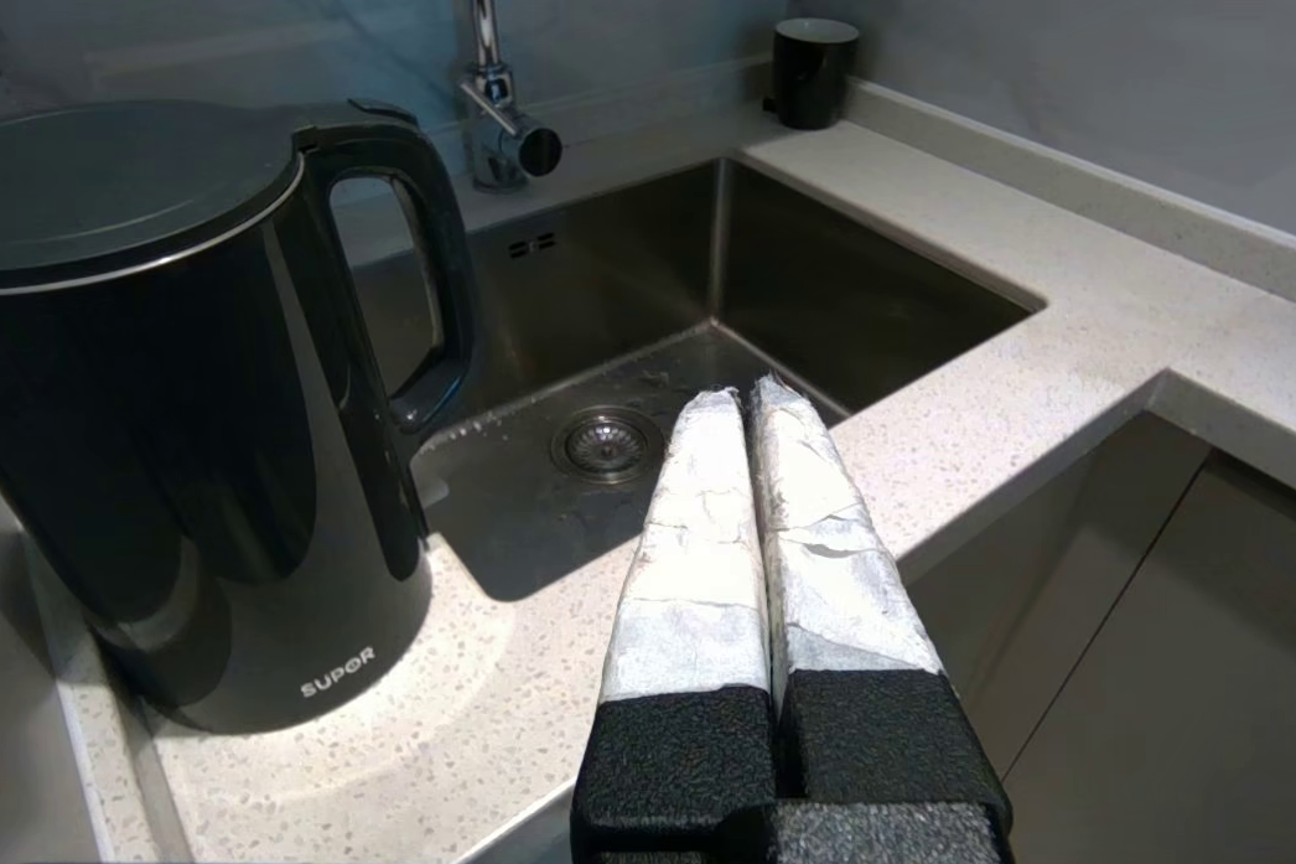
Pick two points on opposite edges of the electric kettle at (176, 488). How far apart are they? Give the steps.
Real span ≈ 24.9 cm
Edges: (174, 101), (178, 718)
Span in pixels = √((178 − 174)² + (718 − 101)²) = 617 px
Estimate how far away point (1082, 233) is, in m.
0.71
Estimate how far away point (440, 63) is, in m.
0.66
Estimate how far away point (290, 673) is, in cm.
34.0
